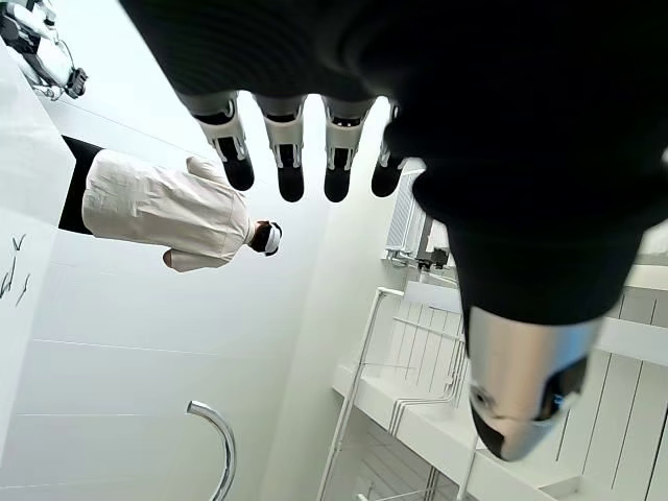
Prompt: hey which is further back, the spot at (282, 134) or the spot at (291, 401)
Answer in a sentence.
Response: It's the spot at (291, 401).

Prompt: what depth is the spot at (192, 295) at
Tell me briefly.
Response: Approximately 1.79 meters.

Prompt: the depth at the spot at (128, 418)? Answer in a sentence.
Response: The depth is 1.73 meters.

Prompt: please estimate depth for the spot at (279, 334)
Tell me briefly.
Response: About 2.01 meters.

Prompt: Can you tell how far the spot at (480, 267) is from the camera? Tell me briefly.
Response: Approximately 0.08 meters.

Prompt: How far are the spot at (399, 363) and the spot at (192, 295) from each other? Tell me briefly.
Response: Looks like 1.26 meters.

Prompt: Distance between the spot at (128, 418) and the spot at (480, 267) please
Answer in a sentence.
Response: My estimate is 2.16 meters.

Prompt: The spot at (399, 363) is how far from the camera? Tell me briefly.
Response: 2.00 meters, roughly.

